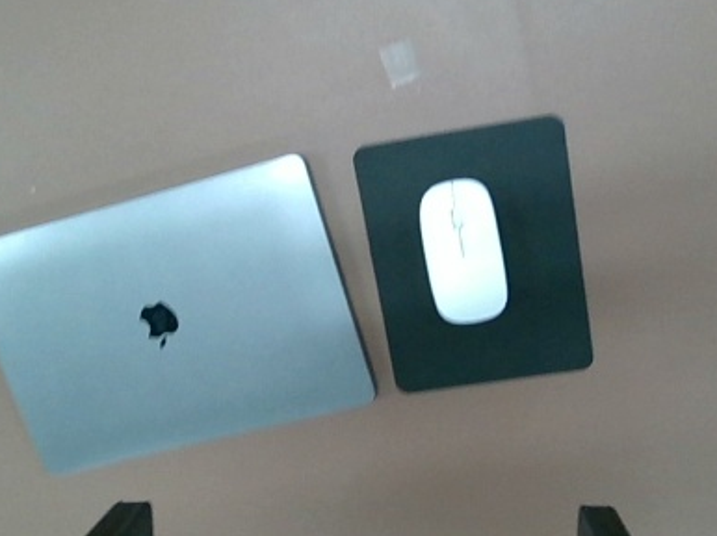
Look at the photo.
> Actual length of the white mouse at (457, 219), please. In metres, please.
0.117
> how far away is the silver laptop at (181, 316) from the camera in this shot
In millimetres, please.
591
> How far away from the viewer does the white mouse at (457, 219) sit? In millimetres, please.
565
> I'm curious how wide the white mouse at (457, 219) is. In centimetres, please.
5.9
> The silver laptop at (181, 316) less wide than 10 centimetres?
No
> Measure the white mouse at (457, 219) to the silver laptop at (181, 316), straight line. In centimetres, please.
24.0
